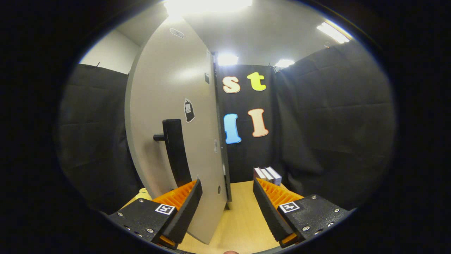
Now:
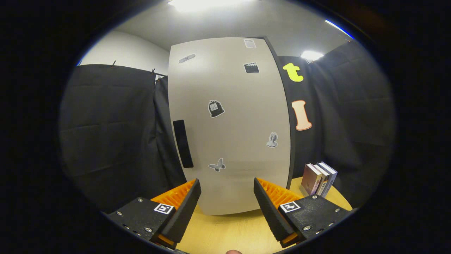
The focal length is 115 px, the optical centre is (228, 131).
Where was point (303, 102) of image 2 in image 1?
[261, 110]
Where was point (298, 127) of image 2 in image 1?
[254, 134]
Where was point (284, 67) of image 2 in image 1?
[248, 77]
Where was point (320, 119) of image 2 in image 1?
[279, 126]
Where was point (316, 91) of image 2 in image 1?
[277, 100]
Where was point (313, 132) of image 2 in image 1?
[270, 138]
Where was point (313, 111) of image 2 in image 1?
[272, 119]
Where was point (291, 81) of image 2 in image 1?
[253, 90]
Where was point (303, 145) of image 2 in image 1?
[258, 151]
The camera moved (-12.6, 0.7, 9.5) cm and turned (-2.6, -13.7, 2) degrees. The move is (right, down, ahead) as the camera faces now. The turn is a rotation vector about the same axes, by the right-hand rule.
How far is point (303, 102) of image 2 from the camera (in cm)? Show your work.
Same point in image 1: (261, 110)
Lens distortion: too large to triangulate
Depth by eye ≈ 86.7 cm
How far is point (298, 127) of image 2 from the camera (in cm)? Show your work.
Same point in image 1: (254, 134)
Lens distortion: too large to triangulate
Depth by eye ≈ 88.2 cm
